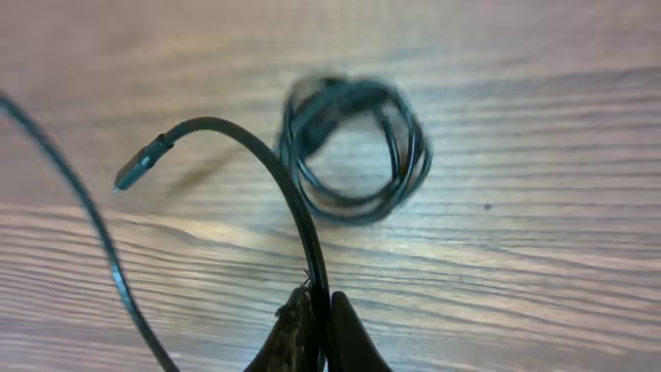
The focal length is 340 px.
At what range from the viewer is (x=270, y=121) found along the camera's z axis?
0.21 m

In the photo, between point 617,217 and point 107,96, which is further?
point 107,96

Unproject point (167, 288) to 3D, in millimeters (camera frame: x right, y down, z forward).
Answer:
(-100, 66, 209)

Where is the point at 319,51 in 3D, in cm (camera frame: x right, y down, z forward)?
(-0.5, -8.5, 21.4)

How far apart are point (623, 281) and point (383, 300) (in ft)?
0.46

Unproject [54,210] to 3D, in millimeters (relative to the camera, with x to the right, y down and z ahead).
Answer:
(-179, 17, 217)

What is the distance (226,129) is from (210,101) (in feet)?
0.07

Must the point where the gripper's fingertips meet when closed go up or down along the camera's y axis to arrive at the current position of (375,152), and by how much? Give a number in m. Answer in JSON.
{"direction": "up", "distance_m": 0.055}

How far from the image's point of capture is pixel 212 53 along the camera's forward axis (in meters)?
0.22

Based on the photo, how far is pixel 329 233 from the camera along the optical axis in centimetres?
20.6

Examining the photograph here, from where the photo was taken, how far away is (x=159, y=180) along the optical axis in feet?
0.70

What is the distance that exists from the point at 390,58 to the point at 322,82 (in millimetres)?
46

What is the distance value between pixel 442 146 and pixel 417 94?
0.117ft

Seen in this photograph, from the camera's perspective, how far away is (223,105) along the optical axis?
0.21 m

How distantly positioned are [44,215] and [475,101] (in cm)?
28.6

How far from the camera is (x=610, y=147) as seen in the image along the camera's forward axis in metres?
0.20

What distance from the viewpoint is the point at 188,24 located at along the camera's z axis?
221mm

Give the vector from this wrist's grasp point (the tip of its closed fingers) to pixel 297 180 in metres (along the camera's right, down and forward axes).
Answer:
(-0.018, -0.037, 0.113)

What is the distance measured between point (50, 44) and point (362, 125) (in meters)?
0.22

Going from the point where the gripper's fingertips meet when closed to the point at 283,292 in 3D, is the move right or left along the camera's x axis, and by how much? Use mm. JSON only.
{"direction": "left", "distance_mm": 27}

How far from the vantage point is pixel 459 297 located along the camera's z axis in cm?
19.9

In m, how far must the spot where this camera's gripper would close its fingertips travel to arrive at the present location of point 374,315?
0.12

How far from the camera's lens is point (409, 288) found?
0.20m

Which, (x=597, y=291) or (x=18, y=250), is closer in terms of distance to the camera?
(x=597, y=291)
